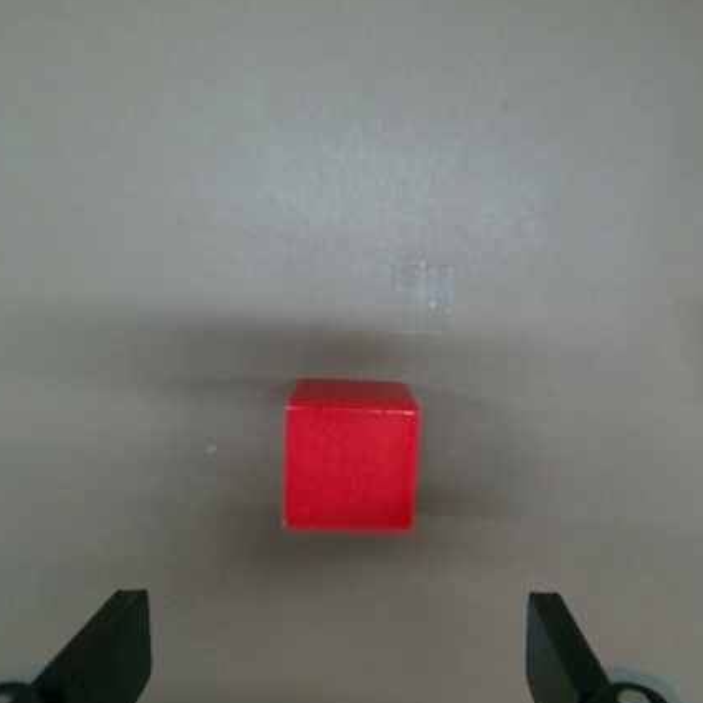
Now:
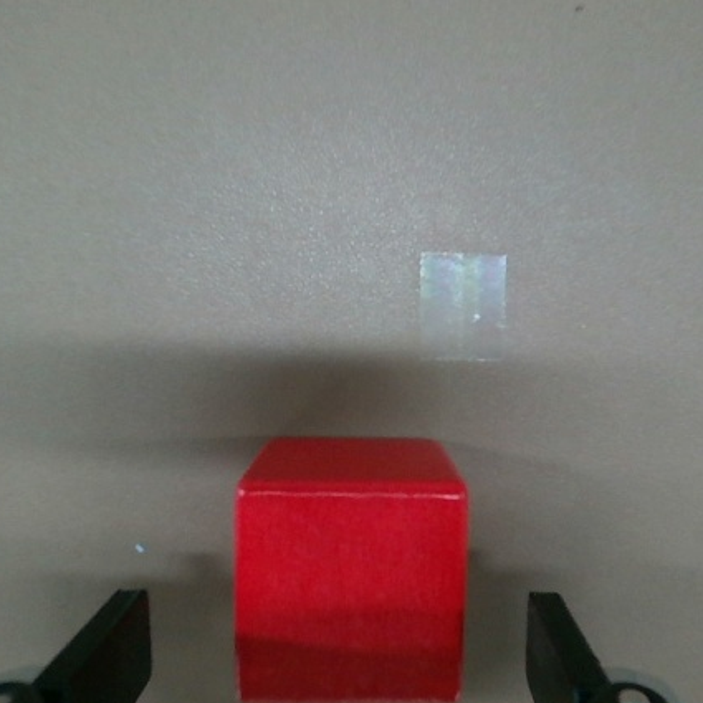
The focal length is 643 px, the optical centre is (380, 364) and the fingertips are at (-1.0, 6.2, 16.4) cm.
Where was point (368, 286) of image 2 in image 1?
[363, 283]
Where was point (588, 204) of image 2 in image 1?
[508, 233]
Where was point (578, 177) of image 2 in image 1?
[502, 215]
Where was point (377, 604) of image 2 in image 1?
[365, 473]
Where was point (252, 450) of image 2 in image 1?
[287, 385]
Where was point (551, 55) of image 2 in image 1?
[486, 134]
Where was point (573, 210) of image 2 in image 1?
[498, 237]
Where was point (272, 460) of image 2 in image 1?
[306, 389]
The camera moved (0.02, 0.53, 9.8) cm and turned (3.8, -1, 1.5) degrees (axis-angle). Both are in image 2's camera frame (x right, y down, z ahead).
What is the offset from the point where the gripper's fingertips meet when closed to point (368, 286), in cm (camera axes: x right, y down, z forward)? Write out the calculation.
Match in image 1: (363, 283)
Lens distortion: small
Without the rotation = (363, 283) rotated by (-3.8, 1, -1.5) degrees = (373, 326)
Parallax in y = 326 - 286 = 40 px
Pixels from centre = 326 - 364 = -38 px
Depth = (focal length · move down - pixels from centre · move ahead) / parallax = (643 · 0.53 - (-38) · 9.8) / 40 = (340.79 - (-372.4)) / 40 = 713.19 / 40 = 17.8 cm
Right of the camera = (x - centre x) · depth / focal length = (368 - 380) · 17.8 / 643 = -0.3 cm
Down from the camera = (y - centre y) · depth / focal length = (286 - 364) · 17.8 / 643 = -2.2 cm
From the fingertips = (right, down, depth) - fingertips = (-0.3, -2.2, 17.8) - (-1.0, 6.2, 16.4) = (0.7, -8.4, 1.4) cm
Between the fingers? no
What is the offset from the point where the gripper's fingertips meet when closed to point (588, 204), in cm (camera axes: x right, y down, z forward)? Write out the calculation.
Match in image 1: (508, 233)
Lens distortion: small
Without the rotation = (508, 233) rotated by (-3.8, 1, -1.5) degrees = (515, 273)
Parallax in x = 515 - 588 = -73 px
Pixels from centre = 515 - 380 = 135 px
Depth = (focal length · move right - pixels from centre · move ahead) / parallax = (643 · 0.02 - 135 · 9.8) / (-73) = (12.86 - 1323) / (-73) = -1310.14 / (-73) = 17.9 cm
Right of the camera = (x - centre x) · depth / focal length = (588 - 380) · 17.9 / 643 = 5.8 cm
Down from the camera = (y - centre y) · depth / focal length = (204 - 364) · 17.9 / 643 = -4.5 cm
From the fingertips = (right, down, depth) - fingertips = (5.8, -4.5, 17.9) - (-1.0, 6.2, 16.4) = (6.8, -10.7, 1.5) cm
Between the fingers? no
